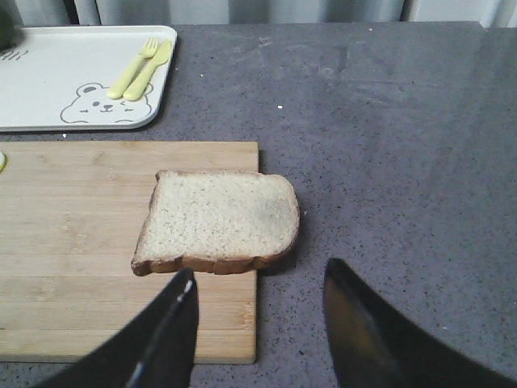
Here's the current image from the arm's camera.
1. is it lined up with the bread within 4.2 centimeters or not
A: No
B: Yes
A: No
2. 10 centimeters forward along the gripper axis — would that still leave it short of the bread?
A: Yes
B: No
A: Yes
3. Compute the distance from the fingertips to the cutting board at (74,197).
A: 33 centimeters
B: 18 centimeters
A: 33 centimeters
